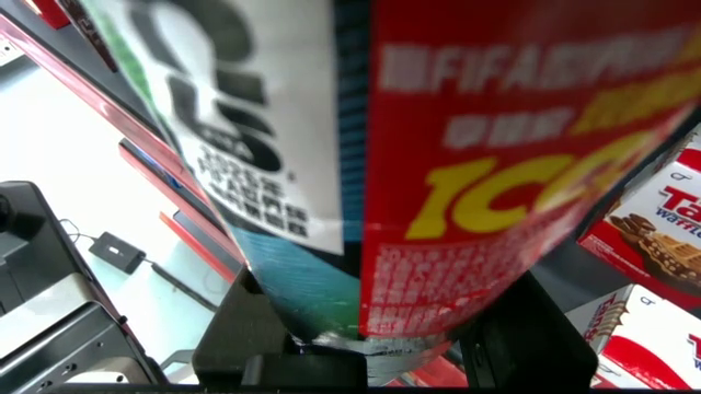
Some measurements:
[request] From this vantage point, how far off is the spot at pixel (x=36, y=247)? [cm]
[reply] Approximately 40.5 cm.
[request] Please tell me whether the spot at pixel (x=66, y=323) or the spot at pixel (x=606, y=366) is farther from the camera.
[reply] The spot at pixel (x=66, y=323).
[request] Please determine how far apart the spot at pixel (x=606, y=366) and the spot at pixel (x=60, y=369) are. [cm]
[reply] Approximately 45.1 cm.
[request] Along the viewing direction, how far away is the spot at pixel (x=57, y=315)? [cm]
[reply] Approximately 36.0 cm.
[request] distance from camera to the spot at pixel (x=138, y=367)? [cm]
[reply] Approximately 35.5 cm.
